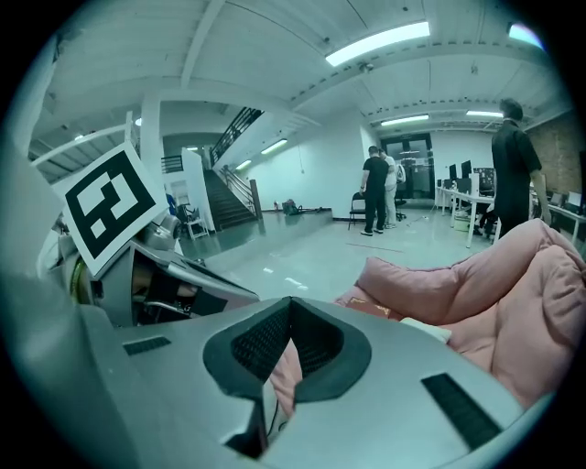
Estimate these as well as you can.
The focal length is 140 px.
Which one's nearer, point <241, 203> or point <205, 147>?
(1) point <205, 147>
(2) point <241, 203>
=> (2)
Quick one: depth of point <343, 155>?
(1) 2.99 meters
(2) 6.36 meters
=> (1)
I need the actual distance from point <241, 203> to point <343, 155>, not the on-screen one.
(1) 3.53 meters
(2) 1.68 meters
=> (1)
So how far is point <225, 267> from point <394, 169>?
(1) 0.78 meters
(2) 3.27 meters
(3) 0.38 meters
(4) 1.60 meters
=> (2)
Could you check which is nearer to the camera, point <394, 169> or point <287, 139>?
(1) point <394, 169>
(2) point <287, 139>
=> (1)
